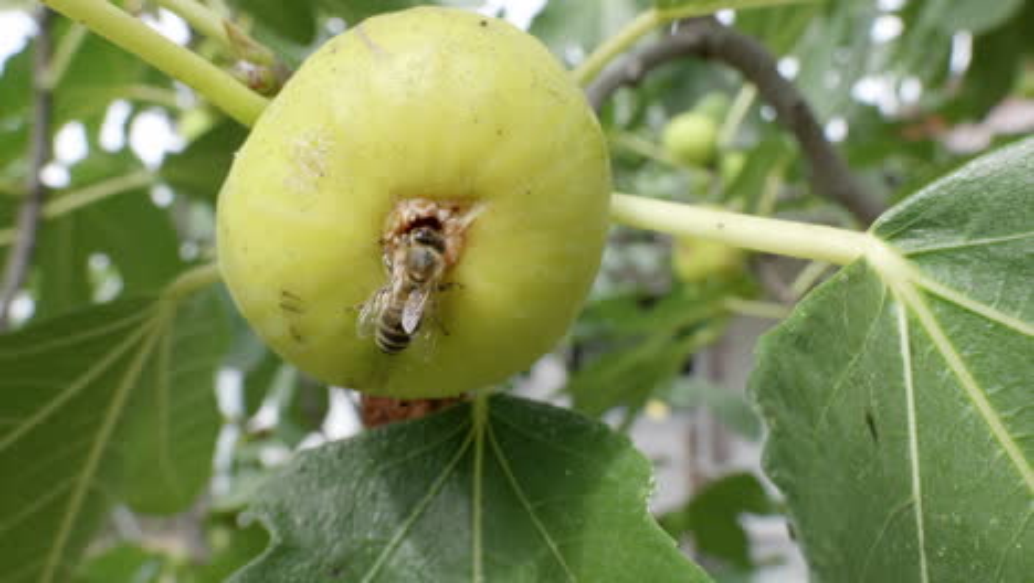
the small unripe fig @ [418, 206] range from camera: 5.9 inches
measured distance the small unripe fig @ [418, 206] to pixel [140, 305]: 3.3 inches
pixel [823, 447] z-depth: 6.5 inches
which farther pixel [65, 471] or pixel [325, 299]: Pixel [65, 471]
